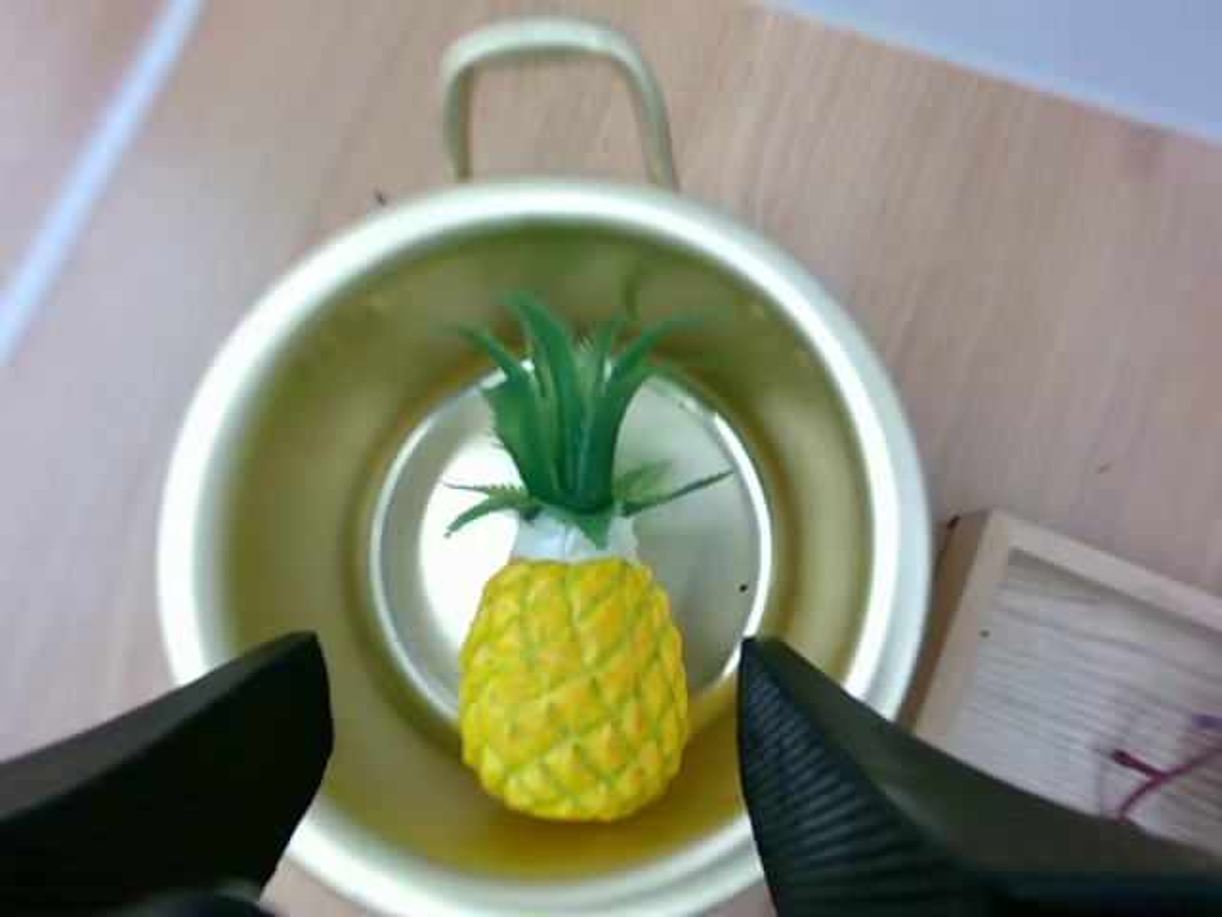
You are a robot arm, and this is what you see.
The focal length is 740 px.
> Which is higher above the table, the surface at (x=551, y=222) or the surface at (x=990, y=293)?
the surface at (x=551, y=222)
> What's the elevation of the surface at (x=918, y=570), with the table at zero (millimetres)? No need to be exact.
72 mm
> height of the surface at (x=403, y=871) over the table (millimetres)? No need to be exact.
72 mm
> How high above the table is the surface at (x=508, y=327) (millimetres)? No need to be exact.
33 mm
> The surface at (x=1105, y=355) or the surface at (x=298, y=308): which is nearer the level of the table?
the surface at (x=1105, y=355)
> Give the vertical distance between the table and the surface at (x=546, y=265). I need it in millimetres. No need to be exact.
55 mm
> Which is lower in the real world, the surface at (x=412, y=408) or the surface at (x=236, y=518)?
the surface at (x=412, y=408)
